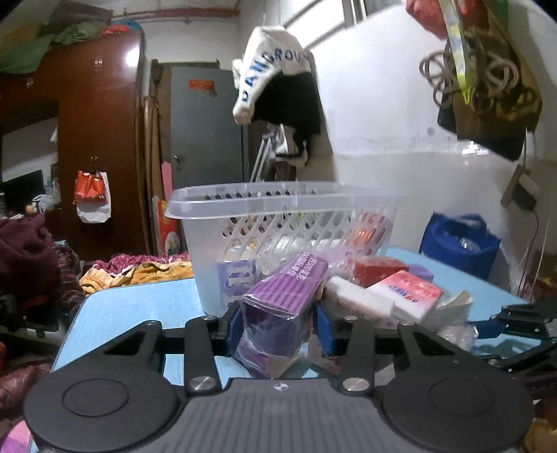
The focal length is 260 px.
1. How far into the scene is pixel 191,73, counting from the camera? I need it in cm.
~214.2 centimeters
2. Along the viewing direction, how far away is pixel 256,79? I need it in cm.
~103.0 centimeters
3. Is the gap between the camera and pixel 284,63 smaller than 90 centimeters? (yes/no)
no
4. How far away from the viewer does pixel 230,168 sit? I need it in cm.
~266.5 centimeters
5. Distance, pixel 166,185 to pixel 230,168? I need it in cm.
~71.1 centimeters
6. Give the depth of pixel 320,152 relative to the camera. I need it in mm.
~1379 millimeters
